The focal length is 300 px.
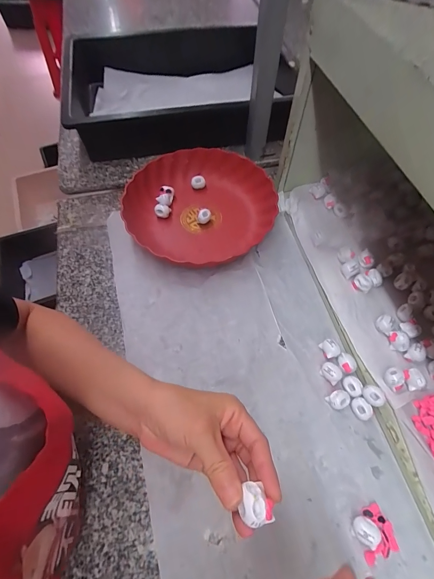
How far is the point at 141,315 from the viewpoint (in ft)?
1.448

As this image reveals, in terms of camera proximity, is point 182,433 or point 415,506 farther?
point 415,506

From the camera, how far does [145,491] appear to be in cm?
33.4

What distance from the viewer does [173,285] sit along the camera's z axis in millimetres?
466

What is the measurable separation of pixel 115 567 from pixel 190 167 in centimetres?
56.6

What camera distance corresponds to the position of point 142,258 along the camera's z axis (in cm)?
49.4

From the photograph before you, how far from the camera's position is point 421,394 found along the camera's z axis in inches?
14.46

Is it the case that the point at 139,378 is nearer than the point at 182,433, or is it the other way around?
the point at 182,433

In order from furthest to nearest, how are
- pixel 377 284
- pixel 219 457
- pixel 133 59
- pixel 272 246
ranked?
pixel 133 59, pixel 272 246, pixel 377 284, pixel 219 457

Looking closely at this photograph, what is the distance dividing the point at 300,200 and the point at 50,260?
123.8 centimetres

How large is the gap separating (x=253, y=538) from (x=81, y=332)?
0.923 feet

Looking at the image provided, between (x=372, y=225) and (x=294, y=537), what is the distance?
438 mm

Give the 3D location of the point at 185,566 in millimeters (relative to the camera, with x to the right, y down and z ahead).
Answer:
(-32, 276, 303)

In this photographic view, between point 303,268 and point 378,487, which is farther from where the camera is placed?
point 303,268

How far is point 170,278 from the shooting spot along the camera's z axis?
18.57 inches

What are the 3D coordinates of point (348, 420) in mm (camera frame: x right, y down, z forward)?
(163, 162, 374)

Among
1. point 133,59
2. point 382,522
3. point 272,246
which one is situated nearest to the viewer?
point 382,522

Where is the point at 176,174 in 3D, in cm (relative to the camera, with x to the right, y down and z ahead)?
(-7.4, -20.9, 55.0)

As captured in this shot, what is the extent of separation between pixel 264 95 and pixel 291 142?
0.370ft

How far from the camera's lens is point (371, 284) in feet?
1.411

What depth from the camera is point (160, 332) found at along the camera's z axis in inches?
16.57

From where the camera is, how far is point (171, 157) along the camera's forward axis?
0.542 meters

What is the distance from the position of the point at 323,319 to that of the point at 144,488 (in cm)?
30.9
